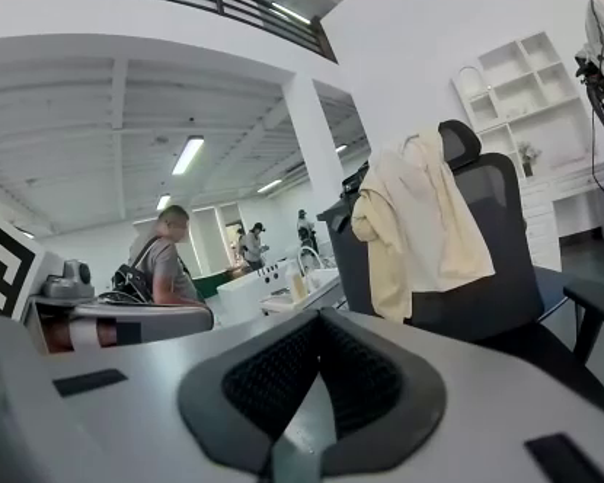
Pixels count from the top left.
Given the chair seen at column 511, row 264 and the spot at pixel column 363, row 99, return the one farther from the camera. Answer: Looks like the spot at pixel column 363, row 99.
Of the garment seen at column 419, row 217 and the spot at pixel column 488, row 45, which one is farther from the camera? Answer: Probably the spot at pixel column 488, row 45.
What distance is there between the spot at pixel column 363, row 99 and the spot at pixel column 481, row 90? Answer: I get 1360 millimeters.
Please determine how far apart the chair seen at column 511, row 264 and the garment seen at column 419, row 217 are. Answer: I get 314 millimeters.
depth check: the spot at pixel column 446, row 147 beyond the spot at pixel column 481, row 90? Answer: No
Please identify which of the spot at pixel column 440, row 326 and the spot at pixel column 396, row 130 is nearest the camera. Answer: The spot at pixel column 440, row 326 is closer to the camera.
